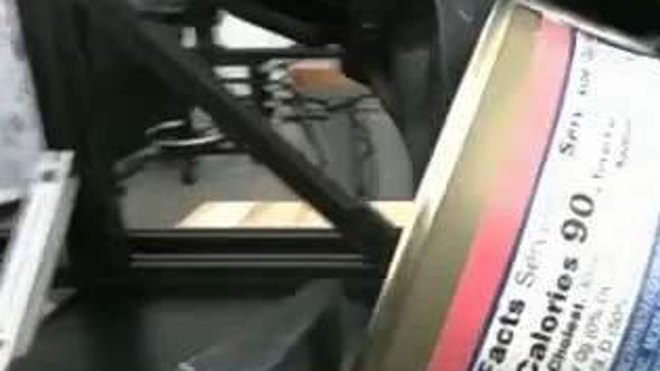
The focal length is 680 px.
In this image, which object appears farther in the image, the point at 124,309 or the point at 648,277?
the point at 124,309

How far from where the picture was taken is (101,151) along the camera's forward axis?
0.546m

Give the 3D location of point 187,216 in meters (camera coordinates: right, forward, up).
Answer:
(-0.130, 0.682, -0.030)

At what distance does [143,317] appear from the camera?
1.662 feet

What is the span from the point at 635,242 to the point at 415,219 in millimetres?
28

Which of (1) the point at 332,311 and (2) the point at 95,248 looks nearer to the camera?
(1) the point at 332,311

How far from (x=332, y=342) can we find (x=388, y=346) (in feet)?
0.047

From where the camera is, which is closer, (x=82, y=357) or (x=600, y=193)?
(x=600, y=193)

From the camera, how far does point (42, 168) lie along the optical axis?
0.535 meters

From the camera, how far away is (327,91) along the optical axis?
5.696 feet

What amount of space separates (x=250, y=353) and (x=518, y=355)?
32 mm

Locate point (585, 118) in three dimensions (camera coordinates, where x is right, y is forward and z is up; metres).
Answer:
(0.033, 0.085, 0.009)

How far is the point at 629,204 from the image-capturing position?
0.081 m

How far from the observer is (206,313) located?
50.4 cm

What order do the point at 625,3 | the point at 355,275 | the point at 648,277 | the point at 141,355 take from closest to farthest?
1. the point at 648,277
2. the point at 625,3
3. the point at 141,355
4. the point at 355,275

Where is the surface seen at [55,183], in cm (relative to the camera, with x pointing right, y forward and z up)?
(-19.1, 52.9, 0.1)

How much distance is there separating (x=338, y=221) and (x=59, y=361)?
20.4 centimetres

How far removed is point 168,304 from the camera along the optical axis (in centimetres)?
52.2

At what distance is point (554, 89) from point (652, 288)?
1.13 inches

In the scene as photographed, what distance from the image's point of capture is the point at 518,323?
81 mm

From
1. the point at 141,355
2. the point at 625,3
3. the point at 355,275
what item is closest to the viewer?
the point at 625,3

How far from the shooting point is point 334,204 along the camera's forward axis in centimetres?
52.7
